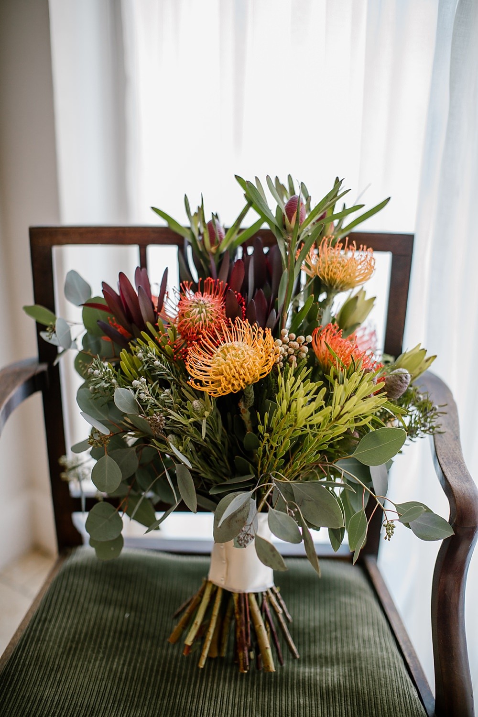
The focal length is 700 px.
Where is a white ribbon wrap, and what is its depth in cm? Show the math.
Location: (241, 564)
Edge pixels: (223, 587), (269, 530)
Size in the image = √((269 − 223)² + (587 − 530)²) = 73 px
Physical size ≈ 8.2 cm
Distance from the camera = focal length × physical size / size in the image = 700 × 8.2 / 73 = 78.6 cm
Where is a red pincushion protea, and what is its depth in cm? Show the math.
Location: (340, 350)
Edge pixels: (311, 336), (380, 368)
Size in the image = √((380 − 311)² + (368 − 336)²) = 76 px
Physical size ≈ 7.3 cm
Distance from the camera = focal length × physical size / size in the image = 700 × 7.3 / 76 = 67.2 cm
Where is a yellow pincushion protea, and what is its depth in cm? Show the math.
Location: (232, 358)
Edge pixels: (189, 381), (273, 339)
Size in the image = √((273 − 189)² + (381 − 339)²) = 94 px
Physical size ≈ 8.3 cm
Distance from the camera = focal length × physical size / size in the image = 700 × 8.3 / 94 = 61.8 cm
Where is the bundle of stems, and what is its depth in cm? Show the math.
Location: (238, 622)
Edge pixels: (173, 616), (289, 633)
Size in the image = √((289 − 173)² + (633 − 616)²) = 117 px
Physical size ≈ 13.3 cm
Distance from the camera = focal length × physical size / size in the image = 700 × 13.3 / 117 = 79.6 cm
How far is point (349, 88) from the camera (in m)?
0.938
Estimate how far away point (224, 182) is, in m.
1.039
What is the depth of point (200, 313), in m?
0.665
